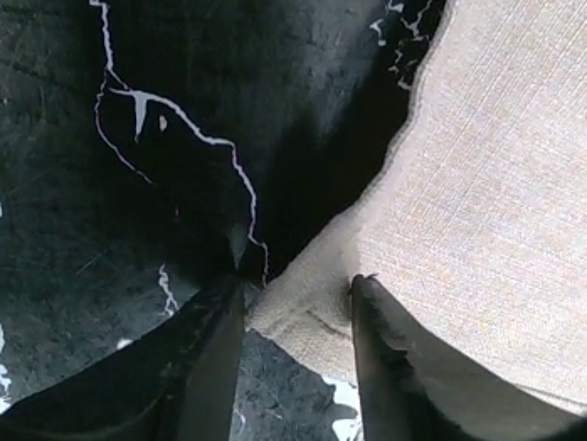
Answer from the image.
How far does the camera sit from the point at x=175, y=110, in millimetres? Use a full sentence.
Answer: The camera sees the point at x=175, y=110 at a depth of 127 mm.
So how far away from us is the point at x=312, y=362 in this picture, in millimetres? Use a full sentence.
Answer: In this image, the depth of the point at x=312, y=362 is roughly 159 mm.
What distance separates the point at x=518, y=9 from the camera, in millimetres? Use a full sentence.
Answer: In this image, the depth of the point at x=518, y=9 is roughly 136 mm.
